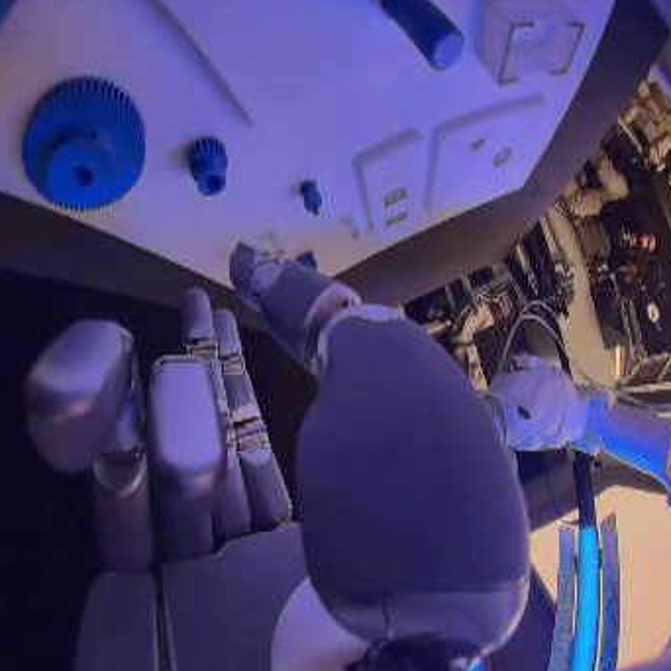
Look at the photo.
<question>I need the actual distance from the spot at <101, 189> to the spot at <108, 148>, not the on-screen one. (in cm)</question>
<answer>2.0 cm</answer>
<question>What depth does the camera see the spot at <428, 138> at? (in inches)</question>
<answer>7.3 in</answer>
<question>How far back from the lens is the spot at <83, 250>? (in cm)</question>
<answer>13.3 cm</answer>
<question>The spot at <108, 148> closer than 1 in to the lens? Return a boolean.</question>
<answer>False</answer>
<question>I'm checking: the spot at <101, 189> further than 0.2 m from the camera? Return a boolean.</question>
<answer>False</answer>
